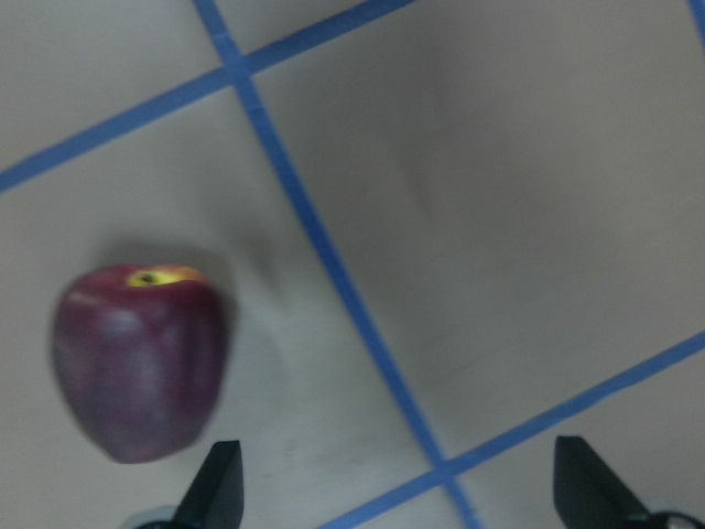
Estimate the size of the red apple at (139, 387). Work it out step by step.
True size ~ 8.5 cm
Edge pixels: (139, 266), (139, 462)
Size in the image = 462 - 266 = 196 px
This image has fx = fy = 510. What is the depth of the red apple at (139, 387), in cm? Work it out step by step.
Distance = focal length * true size / size in the image = 510 * 8.5 / 196 = 22.1 cm
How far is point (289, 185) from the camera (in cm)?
26.2
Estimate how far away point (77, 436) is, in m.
0.27
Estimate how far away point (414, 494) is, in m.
0.29
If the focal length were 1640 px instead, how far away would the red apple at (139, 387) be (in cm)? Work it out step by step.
Distance = focal length * true size / size in the image = 1640 * 8.5 / 196 = 71.1 cm
